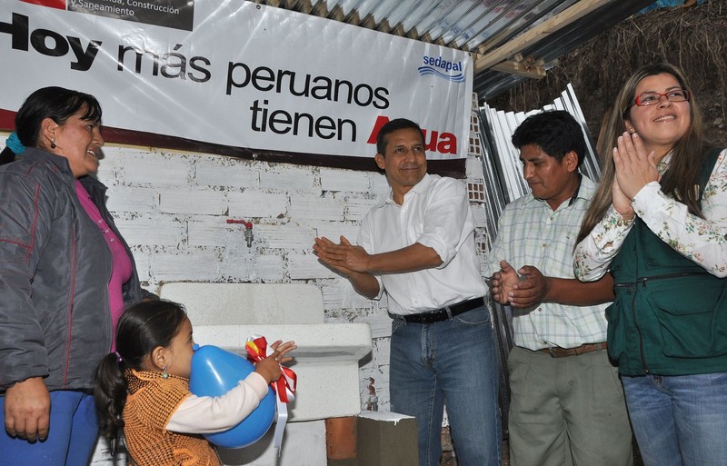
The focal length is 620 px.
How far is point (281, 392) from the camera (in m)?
1.906
